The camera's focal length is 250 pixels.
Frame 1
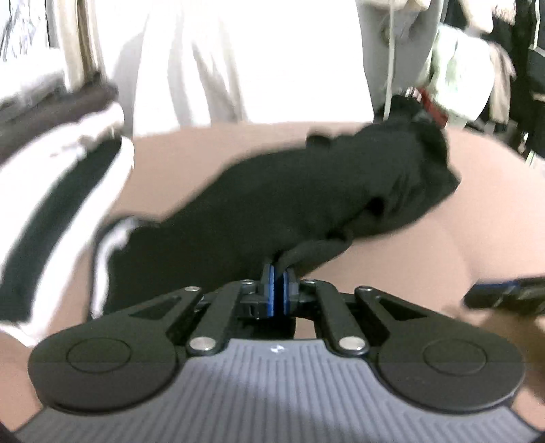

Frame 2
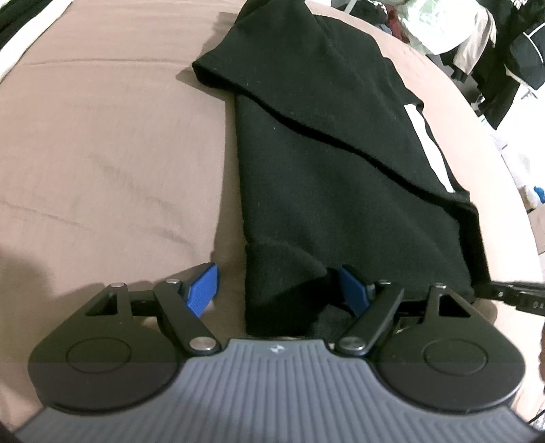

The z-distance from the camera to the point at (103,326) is 6.0 centimeters.
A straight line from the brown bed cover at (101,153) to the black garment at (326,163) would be 16.2 centimeters long.
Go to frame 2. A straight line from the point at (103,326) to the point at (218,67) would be 20.1 centimeters long.
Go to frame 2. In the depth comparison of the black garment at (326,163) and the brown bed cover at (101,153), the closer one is the brown bed cover.
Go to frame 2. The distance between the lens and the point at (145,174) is 14.6 centimeters.
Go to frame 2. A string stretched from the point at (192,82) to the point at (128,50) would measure 9.8 centimeters.
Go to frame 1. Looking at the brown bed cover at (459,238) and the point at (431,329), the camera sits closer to the point at (431,329).
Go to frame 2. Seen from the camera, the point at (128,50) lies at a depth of 19.0 centimeters.
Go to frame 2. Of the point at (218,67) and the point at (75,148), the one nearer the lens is the point at (75,148).
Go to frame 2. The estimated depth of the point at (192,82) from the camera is 19.5 centimeters.
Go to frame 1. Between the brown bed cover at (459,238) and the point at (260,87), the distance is 65.0 centimeters.
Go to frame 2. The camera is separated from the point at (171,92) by 18.2 centimeters.
